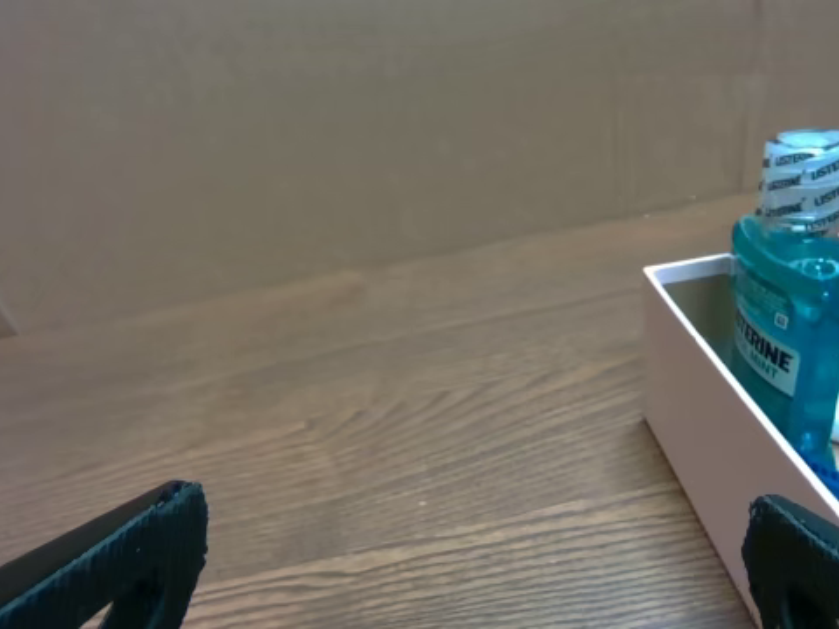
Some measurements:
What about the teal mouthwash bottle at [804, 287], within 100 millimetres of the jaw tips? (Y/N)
N
